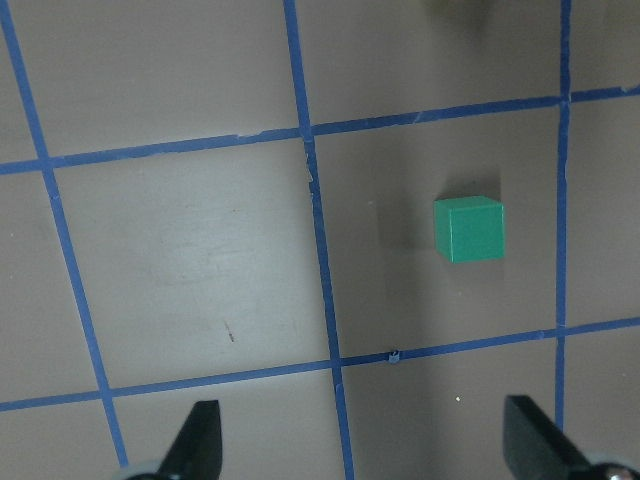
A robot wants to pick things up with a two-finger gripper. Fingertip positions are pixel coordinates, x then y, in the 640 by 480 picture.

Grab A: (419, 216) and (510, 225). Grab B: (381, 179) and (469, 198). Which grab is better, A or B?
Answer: A

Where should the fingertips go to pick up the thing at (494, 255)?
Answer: [[433, 259], [497, 190]]

